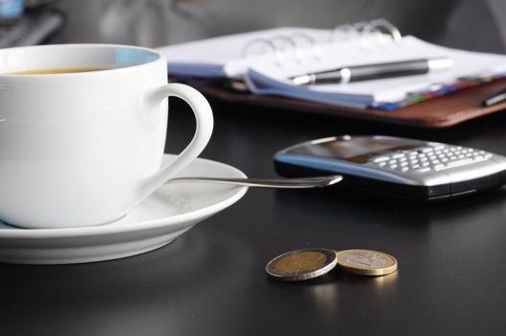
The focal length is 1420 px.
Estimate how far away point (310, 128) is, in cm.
80.4
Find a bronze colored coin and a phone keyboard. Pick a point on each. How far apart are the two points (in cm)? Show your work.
Bronze colored coin: at (301, 264), depth ≈ 54.7 cm
Phone keyboard: at (429, 158), depth ≈ 63.9 cm
Offset across the image ≈ 7.3 cm
Depth offset = 63.9 - 54.7 = 9.2 cm
Distance = √(offset across the image² + depth offset²) = √(7.3² + 9.2²) = 11.7 cm
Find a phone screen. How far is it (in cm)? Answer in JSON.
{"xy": [354, 149], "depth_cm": 66.4}
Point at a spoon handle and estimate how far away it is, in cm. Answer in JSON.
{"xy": [268, 180], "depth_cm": 59.5}
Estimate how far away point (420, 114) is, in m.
0.772
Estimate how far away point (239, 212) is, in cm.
62.5
